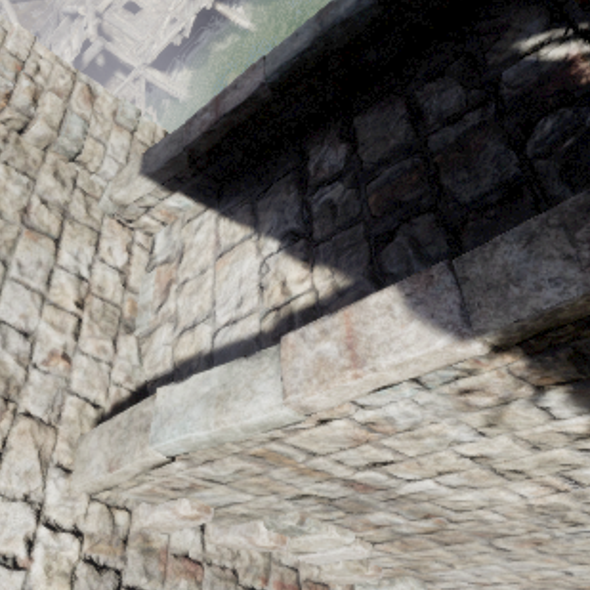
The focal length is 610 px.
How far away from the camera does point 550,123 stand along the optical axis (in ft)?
14.2

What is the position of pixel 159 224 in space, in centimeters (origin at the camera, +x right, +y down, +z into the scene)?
(-169, -88, 735)

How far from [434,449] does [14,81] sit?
18.2 ft

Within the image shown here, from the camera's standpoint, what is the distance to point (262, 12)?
25.5m

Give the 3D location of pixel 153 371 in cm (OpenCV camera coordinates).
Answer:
(-148, 76, 631)

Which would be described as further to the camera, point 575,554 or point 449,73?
point 575,554

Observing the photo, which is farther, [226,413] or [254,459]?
[254,459]

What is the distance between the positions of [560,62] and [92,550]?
5448mm

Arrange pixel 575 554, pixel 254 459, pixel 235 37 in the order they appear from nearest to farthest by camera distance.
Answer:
pixel 254 459
pixel 575 554
pixel 235 37

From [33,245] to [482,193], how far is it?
434cm

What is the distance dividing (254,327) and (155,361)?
1.42m

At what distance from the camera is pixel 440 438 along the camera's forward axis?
4.41 meters

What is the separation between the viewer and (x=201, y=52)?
28.3 m

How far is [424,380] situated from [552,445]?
1.29 metres

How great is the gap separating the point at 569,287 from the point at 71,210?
532cm

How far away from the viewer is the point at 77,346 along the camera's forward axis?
243 inches

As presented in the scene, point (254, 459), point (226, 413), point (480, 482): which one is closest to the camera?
point (226, 413)

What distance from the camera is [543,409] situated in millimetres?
4060

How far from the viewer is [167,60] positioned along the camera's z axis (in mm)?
29245

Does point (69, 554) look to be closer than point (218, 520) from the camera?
Yes

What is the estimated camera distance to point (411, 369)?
11.7 feet

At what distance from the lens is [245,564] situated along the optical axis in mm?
6981

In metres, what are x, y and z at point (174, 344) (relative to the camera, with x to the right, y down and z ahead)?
(-1.25, 0.48, 6.25)
